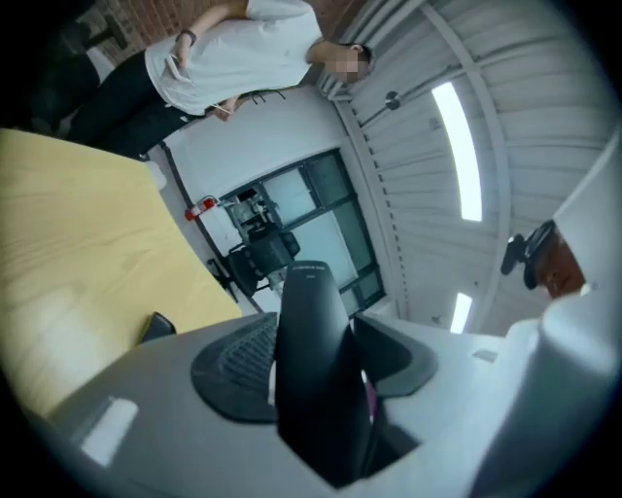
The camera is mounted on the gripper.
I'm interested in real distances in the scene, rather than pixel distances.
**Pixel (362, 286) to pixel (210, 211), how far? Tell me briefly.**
About 3.24 m.

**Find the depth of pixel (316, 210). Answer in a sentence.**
It's 2.52 m away.

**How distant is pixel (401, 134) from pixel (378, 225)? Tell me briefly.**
1.51 m

